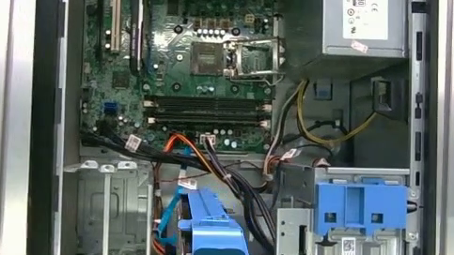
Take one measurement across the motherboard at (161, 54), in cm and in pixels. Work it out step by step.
Physical size ≈ 24.8 cm
Edge pixels: (84, 48), (280, 64)
Size in pixels = √((280 - 84)² + (64 - 48)²) = 197 px
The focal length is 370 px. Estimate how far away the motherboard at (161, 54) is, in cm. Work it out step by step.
Depth = focal length × physical size / size in pixels = 370 × 24.8 / 197 = 46.6 cm
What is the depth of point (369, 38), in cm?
34.6
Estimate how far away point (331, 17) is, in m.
0.35
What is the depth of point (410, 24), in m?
0.34
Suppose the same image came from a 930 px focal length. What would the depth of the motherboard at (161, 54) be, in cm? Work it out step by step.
Depth = focal length × physical size / size in pixels = 930 × 24.8 / 197 = 117.1 cm
